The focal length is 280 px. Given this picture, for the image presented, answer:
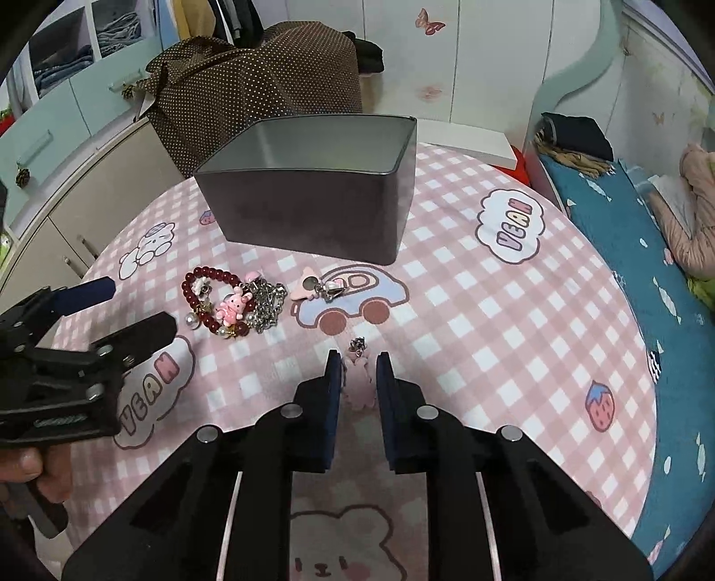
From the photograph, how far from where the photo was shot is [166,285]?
7.42 inches

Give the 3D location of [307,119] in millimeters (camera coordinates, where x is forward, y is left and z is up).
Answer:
(195, 42, 142)

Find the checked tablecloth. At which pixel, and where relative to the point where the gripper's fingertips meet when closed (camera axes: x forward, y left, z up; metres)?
(492, 313), offset (0.023, -0.080, 0.023)

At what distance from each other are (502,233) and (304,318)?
15.9 centimetres

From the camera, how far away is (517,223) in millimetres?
195

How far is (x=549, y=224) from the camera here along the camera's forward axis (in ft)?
0.630

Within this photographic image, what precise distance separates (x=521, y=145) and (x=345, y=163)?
49.84 inches

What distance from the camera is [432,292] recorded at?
6.51 inches

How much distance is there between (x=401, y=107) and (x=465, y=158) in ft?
3.571

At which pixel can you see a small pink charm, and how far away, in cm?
(359, 388), 13.5 cm

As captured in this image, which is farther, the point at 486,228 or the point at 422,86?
the point at 422,86

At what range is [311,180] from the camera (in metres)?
0.140

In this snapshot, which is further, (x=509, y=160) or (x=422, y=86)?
(x=422, y=86)

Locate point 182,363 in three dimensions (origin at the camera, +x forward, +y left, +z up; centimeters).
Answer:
(14.8, 11.3, -4.7)

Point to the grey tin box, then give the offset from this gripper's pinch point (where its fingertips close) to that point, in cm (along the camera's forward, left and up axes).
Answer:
(313,214), offset (3.1, 2.7, 8.2)

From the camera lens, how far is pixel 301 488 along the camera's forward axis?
106 mm

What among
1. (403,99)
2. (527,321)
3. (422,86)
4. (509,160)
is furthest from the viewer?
(403,99)

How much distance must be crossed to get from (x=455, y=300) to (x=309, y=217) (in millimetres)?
102

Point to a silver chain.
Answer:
[267, 304]

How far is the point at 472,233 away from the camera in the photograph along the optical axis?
192 mm

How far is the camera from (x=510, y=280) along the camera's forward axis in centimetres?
16.4
